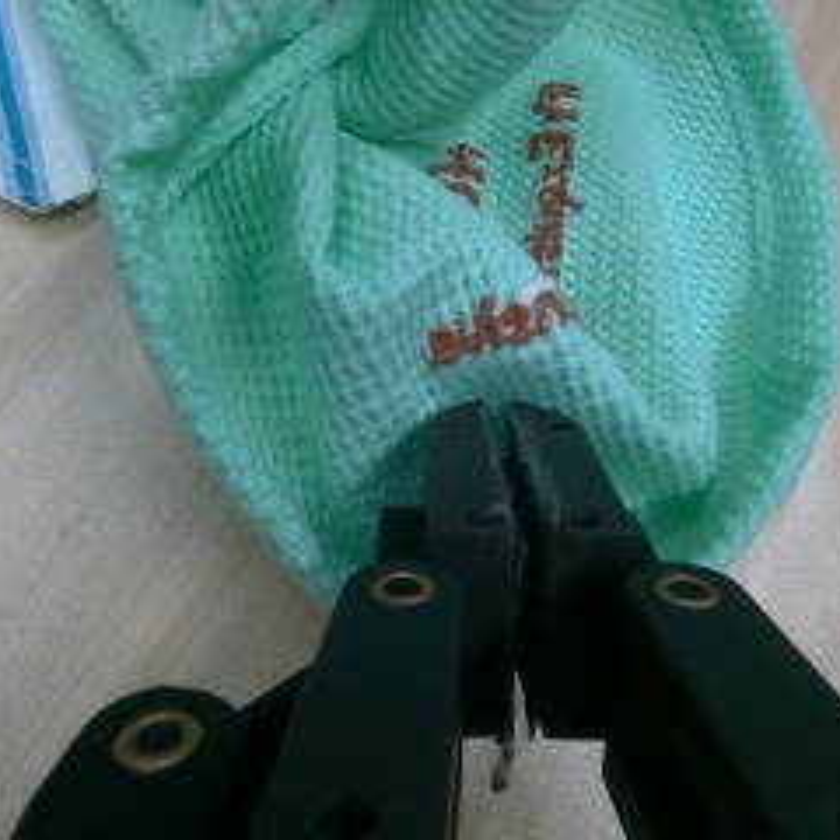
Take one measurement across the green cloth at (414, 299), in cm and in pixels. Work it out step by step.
True size ~ 10.3 cm
Endpoints: (131, 299), (838, 299)
Size in pixels = 838 - 131 = 707 px
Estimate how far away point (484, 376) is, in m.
0.096
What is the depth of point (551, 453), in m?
0.086
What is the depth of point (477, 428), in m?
0.092
